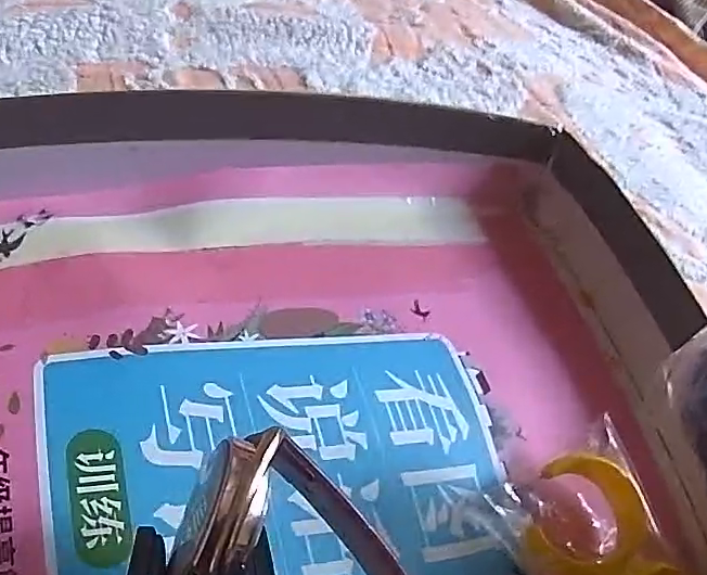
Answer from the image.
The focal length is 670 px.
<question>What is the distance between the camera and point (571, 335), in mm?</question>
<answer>233mm</answer>
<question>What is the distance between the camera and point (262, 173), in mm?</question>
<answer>228mm</answer>
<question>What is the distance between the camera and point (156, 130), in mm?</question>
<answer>207mm</answer>
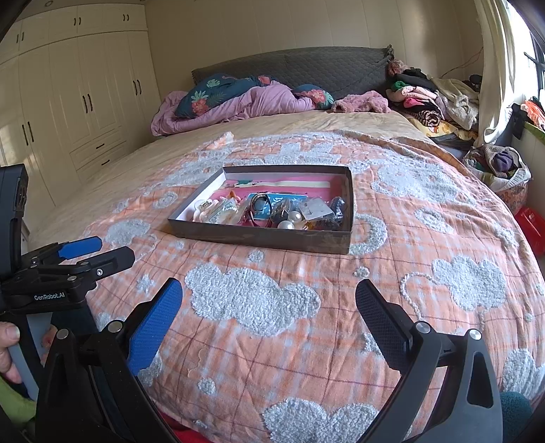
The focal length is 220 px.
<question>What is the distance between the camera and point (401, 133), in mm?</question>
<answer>771mm</answer>
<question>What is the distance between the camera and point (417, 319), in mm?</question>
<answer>180mm</answer>
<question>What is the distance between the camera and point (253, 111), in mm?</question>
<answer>1464mm</answer>
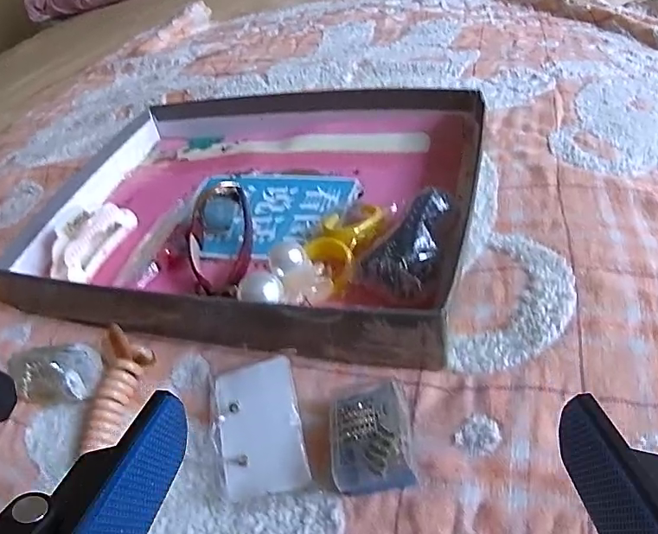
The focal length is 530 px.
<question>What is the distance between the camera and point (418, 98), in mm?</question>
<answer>388mm</answer>
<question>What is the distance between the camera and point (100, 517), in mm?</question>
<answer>77mm</answer>
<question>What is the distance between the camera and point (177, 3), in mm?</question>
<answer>1133mm</answer>
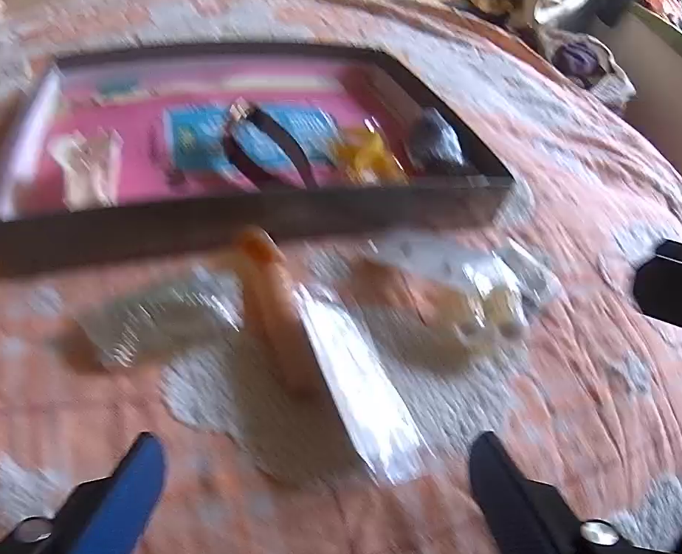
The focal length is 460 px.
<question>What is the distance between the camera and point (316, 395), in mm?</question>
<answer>188mm</answer>
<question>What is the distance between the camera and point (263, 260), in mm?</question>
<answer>207mm</answer>
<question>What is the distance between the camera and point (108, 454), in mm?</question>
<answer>149mm</answer>
